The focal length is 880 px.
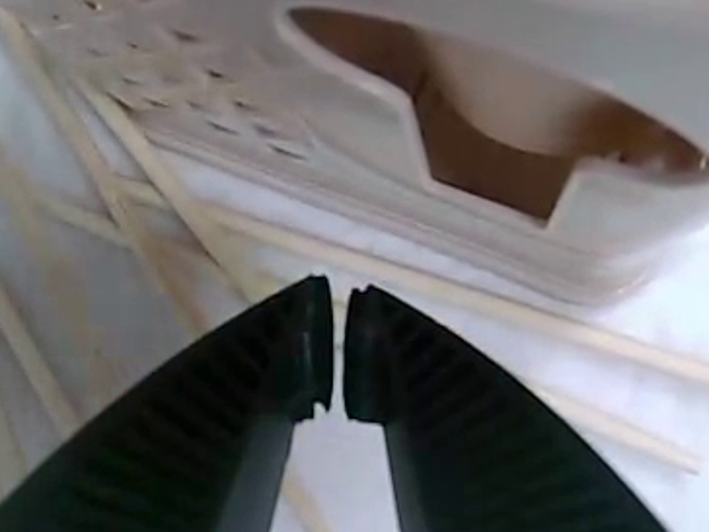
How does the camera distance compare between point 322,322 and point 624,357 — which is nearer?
point 322,322

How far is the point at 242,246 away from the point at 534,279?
75 millimetres

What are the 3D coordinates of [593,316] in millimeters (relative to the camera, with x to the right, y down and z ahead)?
(58, 12, 211)

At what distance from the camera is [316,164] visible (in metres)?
0.185

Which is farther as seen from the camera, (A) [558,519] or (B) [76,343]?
(B) [76,343]

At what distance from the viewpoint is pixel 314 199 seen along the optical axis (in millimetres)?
226

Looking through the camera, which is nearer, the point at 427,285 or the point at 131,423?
the point at 131,423

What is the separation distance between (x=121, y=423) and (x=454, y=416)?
4.0 centimetres

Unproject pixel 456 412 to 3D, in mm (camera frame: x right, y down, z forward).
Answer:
(13, 18, 110)

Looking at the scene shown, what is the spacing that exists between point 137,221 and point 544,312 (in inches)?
4.25

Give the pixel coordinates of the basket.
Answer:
(526, 67)

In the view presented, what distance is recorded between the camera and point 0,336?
0.236 m

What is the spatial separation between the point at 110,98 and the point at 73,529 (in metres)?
0.170

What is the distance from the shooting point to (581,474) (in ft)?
0.318

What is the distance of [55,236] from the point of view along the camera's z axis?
23.8 cm

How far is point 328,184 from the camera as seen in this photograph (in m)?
0.207

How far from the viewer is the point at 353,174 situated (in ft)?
0.592

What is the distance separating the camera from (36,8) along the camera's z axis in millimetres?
144
